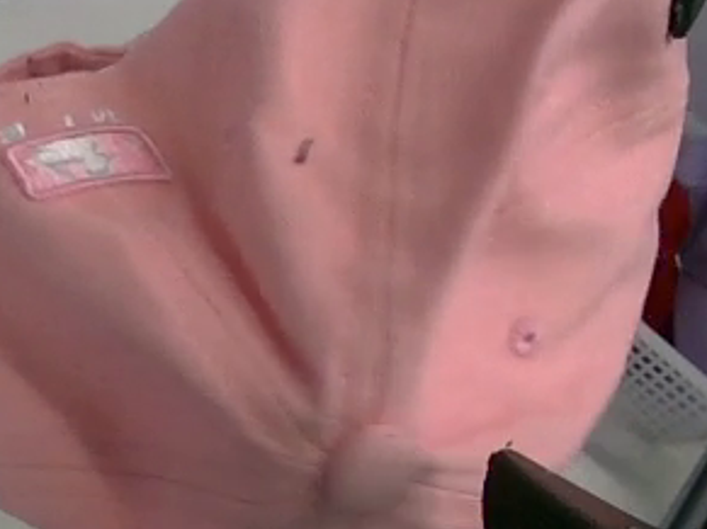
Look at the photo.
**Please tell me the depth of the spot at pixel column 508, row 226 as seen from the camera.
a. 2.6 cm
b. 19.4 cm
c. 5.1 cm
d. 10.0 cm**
b.

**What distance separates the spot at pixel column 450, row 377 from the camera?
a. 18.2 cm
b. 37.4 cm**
a.

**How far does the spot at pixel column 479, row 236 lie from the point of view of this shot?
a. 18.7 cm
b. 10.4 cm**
a.

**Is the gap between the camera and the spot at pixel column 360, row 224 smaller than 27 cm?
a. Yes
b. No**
a.

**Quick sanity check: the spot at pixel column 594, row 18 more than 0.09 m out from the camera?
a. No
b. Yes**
b.

